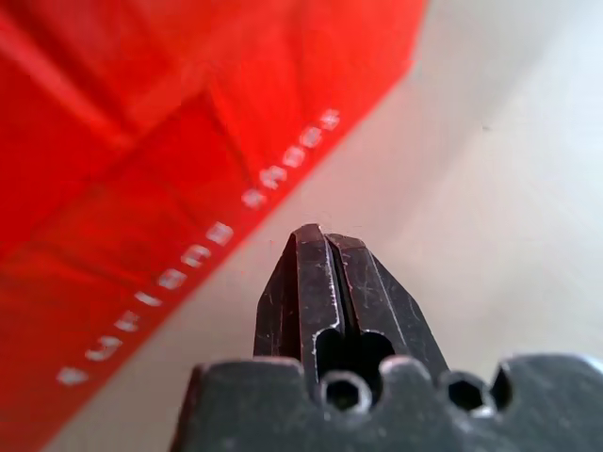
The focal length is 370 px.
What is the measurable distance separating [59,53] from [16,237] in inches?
1.75

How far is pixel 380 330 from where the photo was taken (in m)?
0.063

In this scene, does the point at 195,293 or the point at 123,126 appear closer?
the point at 123,126

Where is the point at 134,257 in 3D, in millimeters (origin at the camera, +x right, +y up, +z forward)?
(-45, -9, 103)

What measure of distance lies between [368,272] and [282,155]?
65 mm

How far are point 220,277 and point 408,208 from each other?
0.073 meters

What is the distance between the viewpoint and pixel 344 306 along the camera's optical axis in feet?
0.226

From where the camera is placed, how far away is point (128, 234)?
96 mm

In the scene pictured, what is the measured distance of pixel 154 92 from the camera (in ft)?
0.287

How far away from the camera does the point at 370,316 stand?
65 millimetres

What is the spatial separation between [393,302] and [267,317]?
2.4cm

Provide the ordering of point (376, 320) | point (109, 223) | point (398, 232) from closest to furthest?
1. point (376, 320)
2. point (109, 223)
3. point (398, 232)

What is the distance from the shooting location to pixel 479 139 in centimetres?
14.8

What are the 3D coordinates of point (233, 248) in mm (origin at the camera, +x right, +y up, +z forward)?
(-22, -8, 131)

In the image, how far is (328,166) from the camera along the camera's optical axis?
5.92 inches

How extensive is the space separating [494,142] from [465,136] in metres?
0.011

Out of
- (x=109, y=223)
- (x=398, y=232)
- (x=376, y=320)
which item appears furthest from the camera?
(x=398, y=232)

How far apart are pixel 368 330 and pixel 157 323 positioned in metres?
0.085

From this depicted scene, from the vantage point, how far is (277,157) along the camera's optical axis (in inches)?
4.92

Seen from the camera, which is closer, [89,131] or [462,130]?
[89,131]

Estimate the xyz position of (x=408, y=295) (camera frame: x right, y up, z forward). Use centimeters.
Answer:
(2.1, -1.3, 7.1)

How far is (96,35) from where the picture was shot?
0.071 m

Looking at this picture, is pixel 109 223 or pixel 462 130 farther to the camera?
pixel 462 130
